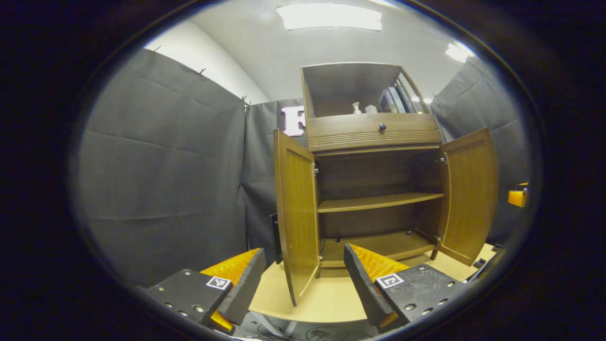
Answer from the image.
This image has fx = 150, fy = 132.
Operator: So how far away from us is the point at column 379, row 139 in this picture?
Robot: 44.4 cm
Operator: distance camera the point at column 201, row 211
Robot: 66.9 cm
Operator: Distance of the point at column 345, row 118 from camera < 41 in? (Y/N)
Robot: Y
